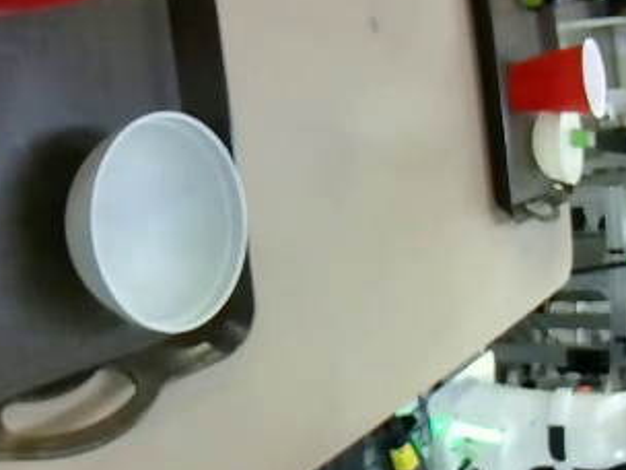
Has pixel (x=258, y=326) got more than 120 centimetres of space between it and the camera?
No.
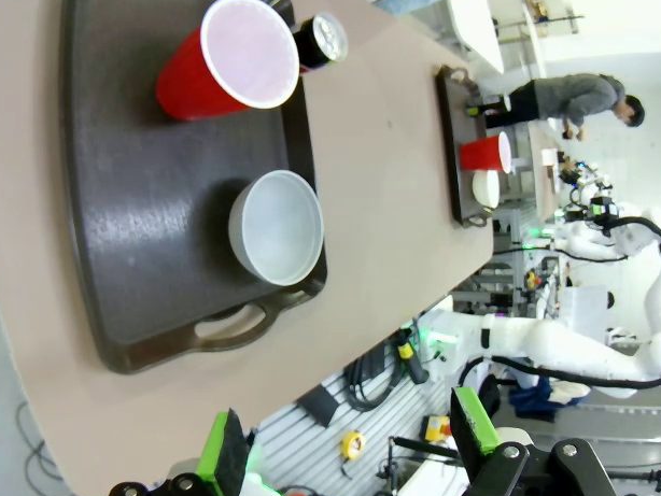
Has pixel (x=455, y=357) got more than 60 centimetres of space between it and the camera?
Yes.
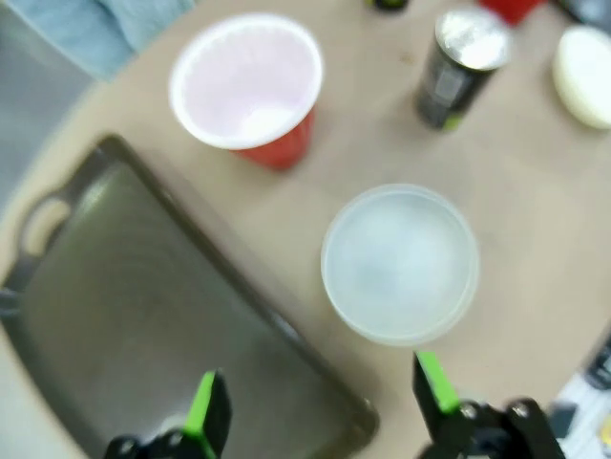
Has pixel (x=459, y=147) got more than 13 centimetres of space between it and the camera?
Yes.
